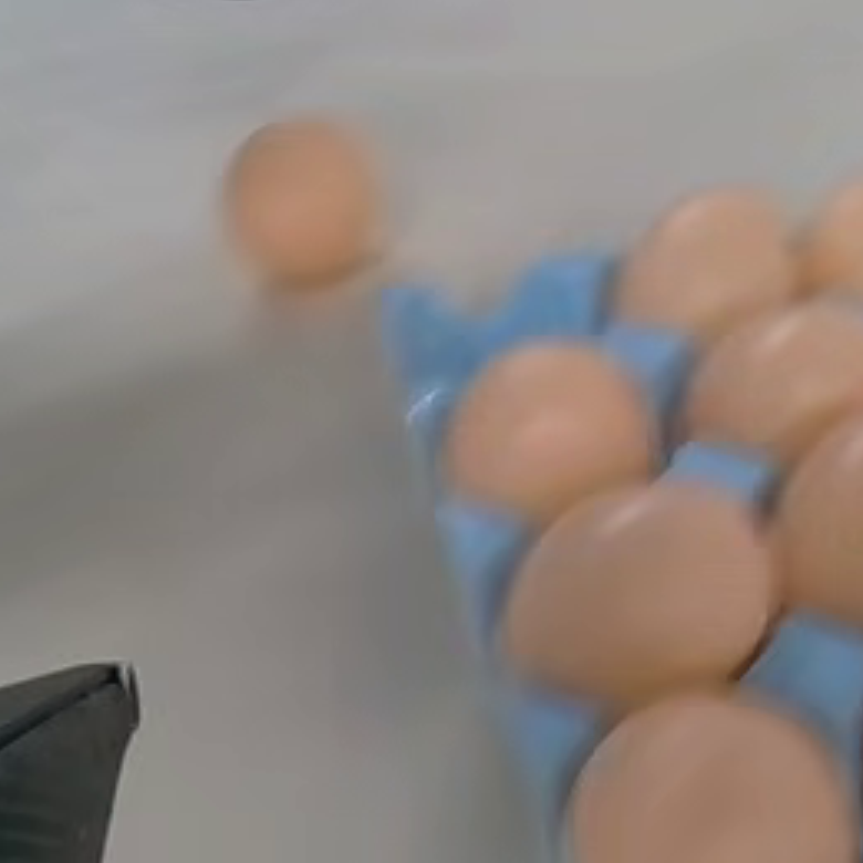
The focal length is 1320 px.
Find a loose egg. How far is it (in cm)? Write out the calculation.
Location: (300, 194)
Edges: (305, 117), (305, 293)
Apparent size = 293 − 117 = 176 px
Physical size ≈ 4.6 cm
Distance = focal length × physical size ÷ apparent size = 1320 × 4.6 ÷ 176 = 34.5 cm
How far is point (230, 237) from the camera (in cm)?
34.8
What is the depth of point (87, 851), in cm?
9.3
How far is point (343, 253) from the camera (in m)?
0.354
